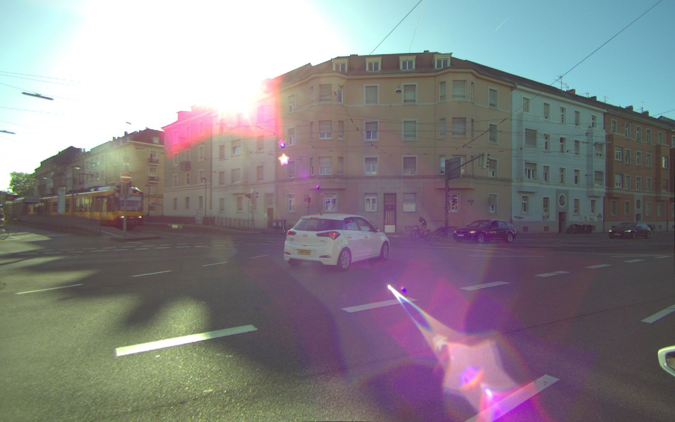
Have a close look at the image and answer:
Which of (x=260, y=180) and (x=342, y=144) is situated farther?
(x=260, y=180)

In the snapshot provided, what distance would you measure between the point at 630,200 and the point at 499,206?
27.3 meters

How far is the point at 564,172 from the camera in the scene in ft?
133

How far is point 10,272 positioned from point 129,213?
24.0 metres

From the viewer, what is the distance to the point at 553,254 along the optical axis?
494 inches

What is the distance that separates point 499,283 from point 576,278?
2239mm

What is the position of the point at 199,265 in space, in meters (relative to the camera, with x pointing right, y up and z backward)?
(-3.50, -1.25, -8.63)

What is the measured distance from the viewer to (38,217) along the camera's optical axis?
33.9 metres

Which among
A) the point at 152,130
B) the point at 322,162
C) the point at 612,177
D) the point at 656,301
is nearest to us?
the point at 656,301

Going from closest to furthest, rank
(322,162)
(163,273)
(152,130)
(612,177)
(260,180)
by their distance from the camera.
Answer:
(163,273) → (322,162) → (260,180) → (612,177) → (152,130)

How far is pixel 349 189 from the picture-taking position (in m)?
34.0

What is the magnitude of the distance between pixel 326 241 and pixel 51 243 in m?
13.2

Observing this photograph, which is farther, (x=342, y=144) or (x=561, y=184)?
(x=561, y=184)

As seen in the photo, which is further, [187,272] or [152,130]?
[152,130]

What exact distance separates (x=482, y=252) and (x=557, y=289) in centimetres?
596

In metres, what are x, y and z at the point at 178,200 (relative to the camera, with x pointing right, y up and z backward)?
(-24.57, 1.89, -52.72)

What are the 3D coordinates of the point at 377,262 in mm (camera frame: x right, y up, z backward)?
(1047, -1329, -9848)

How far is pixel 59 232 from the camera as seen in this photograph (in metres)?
21.3

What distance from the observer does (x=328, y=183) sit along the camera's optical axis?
33370 millimetres

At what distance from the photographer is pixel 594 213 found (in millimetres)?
43833

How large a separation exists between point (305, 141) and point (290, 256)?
1071 inches

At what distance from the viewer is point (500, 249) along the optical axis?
547 inches

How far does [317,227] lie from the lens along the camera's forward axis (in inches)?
339
